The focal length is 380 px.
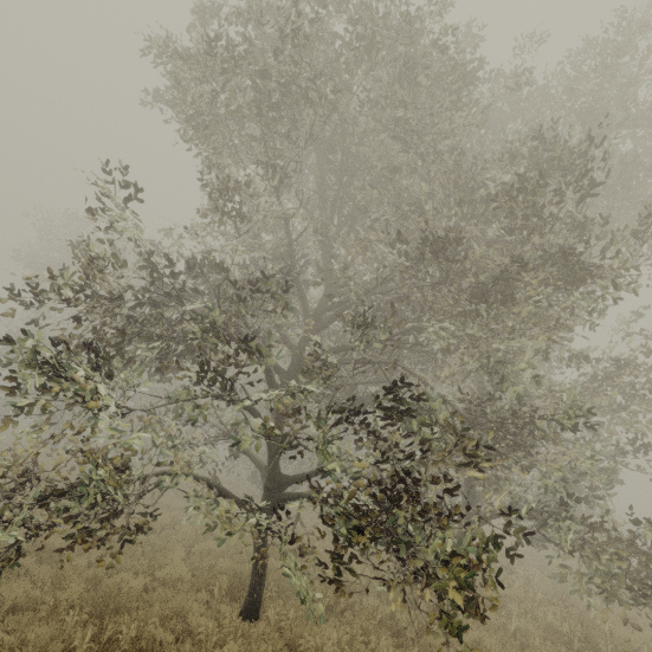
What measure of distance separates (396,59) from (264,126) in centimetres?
276

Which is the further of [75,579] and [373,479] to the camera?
[75,579]

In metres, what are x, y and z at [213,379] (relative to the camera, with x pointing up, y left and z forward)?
(-0.79, 1.64, 5.62)

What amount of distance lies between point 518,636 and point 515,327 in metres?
7.21

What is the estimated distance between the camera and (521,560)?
1554 centimetres

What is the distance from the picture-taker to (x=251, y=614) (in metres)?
7.47

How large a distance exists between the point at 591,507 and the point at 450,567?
8.39m

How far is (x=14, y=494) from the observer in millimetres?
5600

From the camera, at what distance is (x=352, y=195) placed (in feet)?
33.2

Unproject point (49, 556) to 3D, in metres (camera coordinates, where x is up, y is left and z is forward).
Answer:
(-5.33, 6.36, 8.83)

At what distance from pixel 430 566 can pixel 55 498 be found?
19.6ft

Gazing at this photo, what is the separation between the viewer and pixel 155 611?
254 inches

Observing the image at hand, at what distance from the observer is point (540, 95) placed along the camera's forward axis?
35.5ft

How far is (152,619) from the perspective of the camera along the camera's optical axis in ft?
19.8

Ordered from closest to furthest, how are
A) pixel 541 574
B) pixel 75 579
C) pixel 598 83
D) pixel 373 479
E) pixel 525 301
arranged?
pixel 373 479, pixel 525 301, pixel 75 579, pixel 598 83, pixel 541 574

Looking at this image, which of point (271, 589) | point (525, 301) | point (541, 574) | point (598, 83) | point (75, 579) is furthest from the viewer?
point (541, 574)

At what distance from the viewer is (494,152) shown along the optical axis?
376 inches

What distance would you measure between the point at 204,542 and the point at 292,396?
7.60 metres

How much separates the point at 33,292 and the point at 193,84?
4872mm

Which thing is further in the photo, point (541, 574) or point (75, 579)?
point (541, 574)

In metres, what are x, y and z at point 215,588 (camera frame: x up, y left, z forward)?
(-5.47, 2.27, 7.80)

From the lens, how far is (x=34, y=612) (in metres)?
6.71

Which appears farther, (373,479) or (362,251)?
(362,251)
